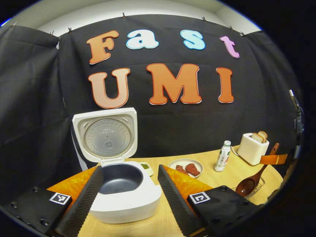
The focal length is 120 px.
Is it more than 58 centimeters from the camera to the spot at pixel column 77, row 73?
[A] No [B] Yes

B

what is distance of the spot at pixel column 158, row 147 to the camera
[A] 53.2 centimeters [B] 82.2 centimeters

B

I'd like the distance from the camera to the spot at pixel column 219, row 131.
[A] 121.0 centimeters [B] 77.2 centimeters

B

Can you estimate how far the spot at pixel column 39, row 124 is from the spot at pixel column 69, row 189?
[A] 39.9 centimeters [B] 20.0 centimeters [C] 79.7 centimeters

C

